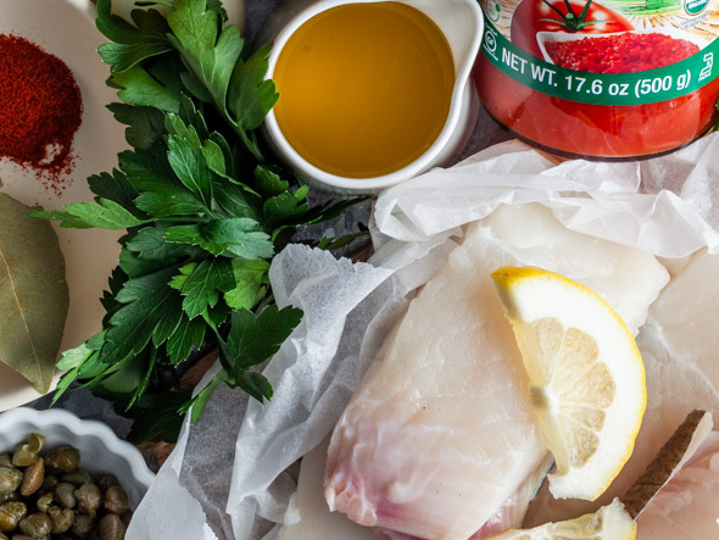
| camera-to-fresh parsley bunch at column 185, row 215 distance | 462 mm |
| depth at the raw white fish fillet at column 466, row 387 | 468 mm |
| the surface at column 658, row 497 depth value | 481 mm |
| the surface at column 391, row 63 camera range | 495 mm |
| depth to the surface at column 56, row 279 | 502 mm |
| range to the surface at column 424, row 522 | 461 mm |
